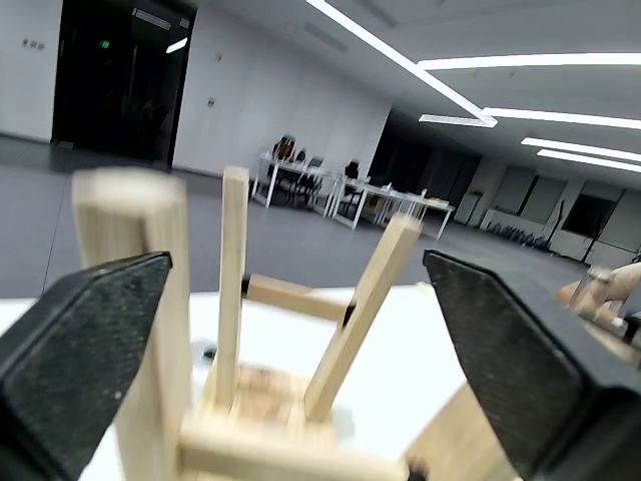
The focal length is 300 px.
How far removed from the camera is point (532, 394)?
0.214ft

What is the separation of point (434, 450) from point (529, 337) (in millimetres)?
263

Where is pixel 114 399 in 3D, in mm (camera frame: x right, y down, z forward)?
(-52, 38, 78)

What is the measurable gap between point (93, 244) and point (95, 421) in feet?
0.192

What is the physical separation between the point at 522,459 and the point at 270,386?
305mm

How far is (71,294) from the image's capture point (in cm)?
6.8

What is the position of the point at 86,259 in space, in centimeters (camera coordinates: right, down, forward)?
(-8.0, 0.3, 10.6)

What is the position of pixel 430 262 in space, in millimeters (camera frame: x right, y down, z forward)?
(37, 3, 99)

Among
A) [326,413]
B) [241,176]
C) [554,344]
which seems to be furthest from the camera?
[326,413]

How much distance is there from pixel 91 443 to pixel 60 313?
0.033 m

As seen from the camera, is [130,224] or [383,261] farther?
[383,261]

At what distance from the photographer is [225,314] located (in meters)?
0.259

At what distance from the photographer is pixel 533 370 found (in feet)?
0.211

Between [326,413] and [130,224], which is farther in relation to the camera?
[326,413]

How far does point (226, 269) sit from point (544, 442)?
21.5 cm

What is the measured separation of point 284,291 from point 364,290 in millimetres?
75

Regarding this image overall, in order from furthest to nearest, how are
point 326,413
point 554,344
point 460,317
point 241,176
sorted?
point 326,413, point 241,176, point 460,317, point 554,344

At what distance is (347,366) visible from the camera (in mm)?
286

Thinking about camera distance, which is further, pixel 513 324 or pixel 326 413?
pixel 326 413

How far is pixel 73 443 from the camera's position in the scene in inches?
2.61

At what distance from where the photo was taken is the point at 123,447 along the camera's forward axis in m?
0.153

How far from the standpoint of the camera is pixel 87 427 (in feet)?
0.229

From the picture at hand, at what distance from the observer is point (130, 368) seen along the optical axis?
8.4 centimetres
